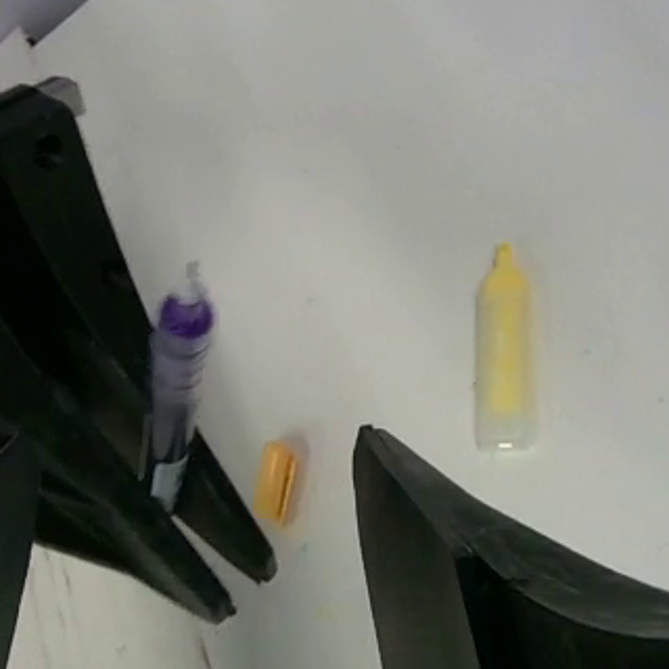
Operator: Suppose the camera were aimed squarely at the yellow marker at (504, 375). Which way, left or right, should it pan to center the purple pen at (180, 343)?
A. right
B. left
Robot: B.
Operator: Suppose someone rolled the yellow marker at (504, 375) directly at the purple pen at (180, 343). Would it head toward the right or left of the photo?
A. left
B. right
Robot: A.
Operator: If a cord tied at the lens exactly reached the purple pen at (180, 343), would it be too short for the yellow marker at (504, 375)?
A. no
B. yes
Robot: B.
